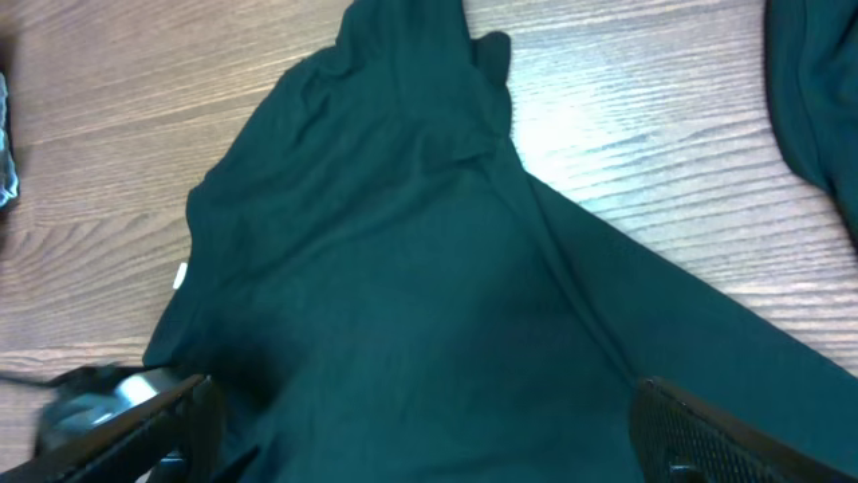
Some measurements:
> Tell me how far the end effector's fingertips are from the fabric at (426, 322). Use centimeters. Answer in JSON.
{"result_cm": 26.4}
